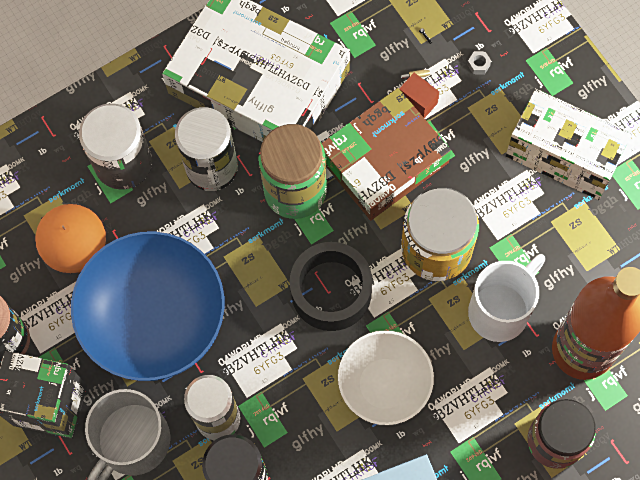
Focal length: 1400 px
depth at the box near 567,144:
1.69 m
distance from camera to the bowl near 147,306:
1.72 m
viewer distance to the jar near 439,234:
1.63 m
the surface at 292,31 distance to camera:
1.76 m
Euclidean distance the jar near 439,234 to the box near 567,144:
0.20 m
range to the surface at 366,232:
1.75 m
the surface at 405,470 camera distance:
1.62 m
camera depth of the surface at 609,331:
1.49 m
